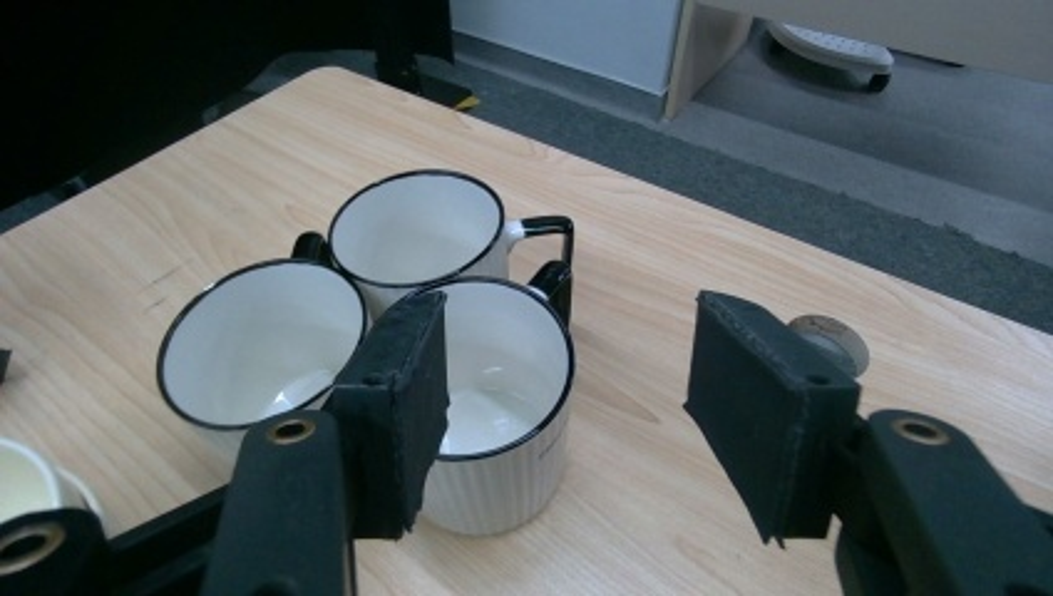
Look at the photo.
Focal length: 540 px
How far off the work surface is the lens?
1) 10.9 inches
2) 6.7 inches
1

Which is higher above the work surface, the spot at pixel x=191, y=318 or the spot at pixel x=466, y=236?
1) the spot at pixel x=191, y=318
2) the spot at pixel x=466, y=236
1

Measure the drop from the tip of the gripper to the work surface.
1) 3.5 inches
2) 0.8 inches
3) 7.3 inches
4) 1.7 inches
3

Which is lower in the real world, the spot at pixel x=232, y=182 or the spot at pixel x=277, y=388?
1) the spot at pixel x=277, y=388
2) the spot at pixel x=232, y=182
2

